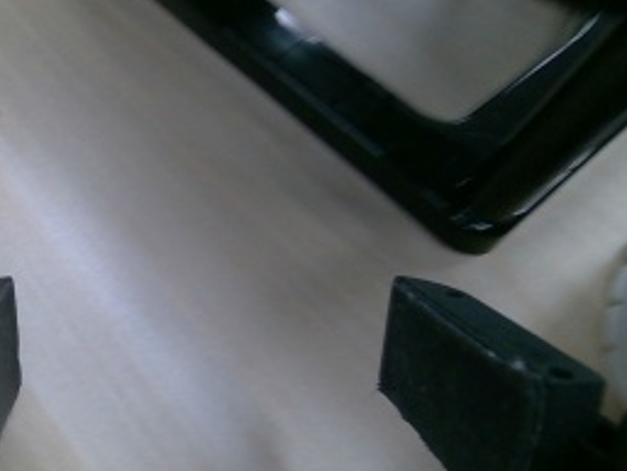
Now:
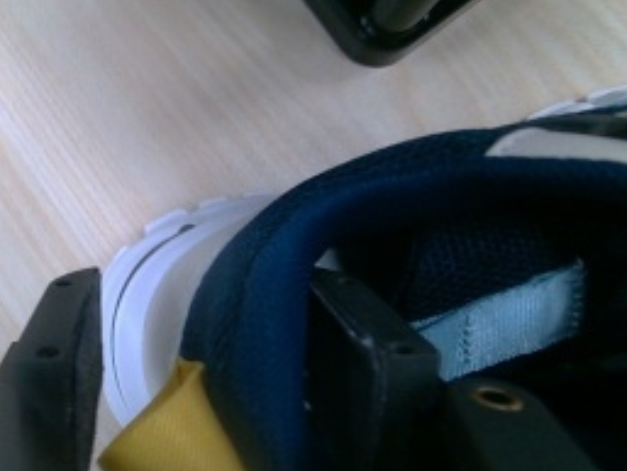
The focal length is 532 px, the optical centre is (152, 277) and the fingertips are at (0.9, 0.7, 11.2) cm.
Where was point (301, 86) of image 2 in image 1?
[409, 272]
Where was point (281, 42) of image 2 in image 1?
[382, 235]
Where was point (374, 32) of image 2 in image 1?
[476, 223]
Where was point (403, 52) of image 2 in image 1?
[499, 241]
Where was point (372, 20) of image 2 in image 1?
[473, 212]
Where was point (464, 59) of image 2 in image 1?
[549, 248]
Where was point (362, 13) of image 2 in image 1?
[463, 206]
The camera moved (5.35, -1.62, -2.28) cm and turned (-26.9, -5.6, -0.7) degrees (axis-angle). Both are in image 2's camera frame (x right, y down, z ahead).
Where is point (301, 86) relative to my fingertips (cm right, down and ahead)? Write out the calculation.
In image 1: (409, 272)
Lens distortion: small
Without the rotation = (409, 272) rotated by (26.9, 5.6, 0.7) degrees = (518, -4)
Shift in x = 518 − 301 = 217 px
Pixels from centre = 518 − 152 = 366 px
Depth = (focal length × move right − pixels from centre × move ahead) / shift = (532 × 5.35 − 366 × (-2.28)) / 217 = (2846.2 − (-834.48)) / 217 = 3680.68 / 217 = 17.0 cm
Right of the camera = (x − centre x) × depth / focal length = (301 − 152) × 17.0 / 532 = 4.8 cm
Down from the camera = (y − centre y) × depth / focal length = (86 − 277) × 17.0 / 532 = -6.1 cm
From the fingertips = (right, down, depth) − fingertips = (4.8, -6.1, 17.0) − (0.9, 0.7, 11.2) = (3.9, -6.8, 5.8) cm
Between the fingers? no
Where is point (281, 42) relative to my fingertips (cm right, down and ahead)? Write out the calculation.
In image 1: (382, 235)
Lens distortion: small
Without the rotation = (382, 235) rotated by (26.9, 5.6, 0.7) degrees = (497, -55)
Shift in x = 497 − 281 = 216 px
Pixels from centre = 497 − 152 = 345 px
Depth = (focal length × move right − pixels from centre × move ahead) / shift = (532 × 5.35 − 345 × (-2.28)) / 216 = (2846.2 − (-786.6)) / 216 = 3632.8 / 216 = 16.8 cm
Right of the camera = (x − centre x) × depth / focal length = (281 − 152) × 16.8 / 532 = 4.1 cm
Down from the camera = (y − centre y) × depth / focal length = (42 − 277) × 16.8 / 532 = -7.4 cm
From the fingertips = (right, down, depth) − fingertips = (4.1, -7.4, 16.8) − (0.9, 0.7, 11.2) = (3.2, -8.1, 5.6) cm
Between the fingers? no
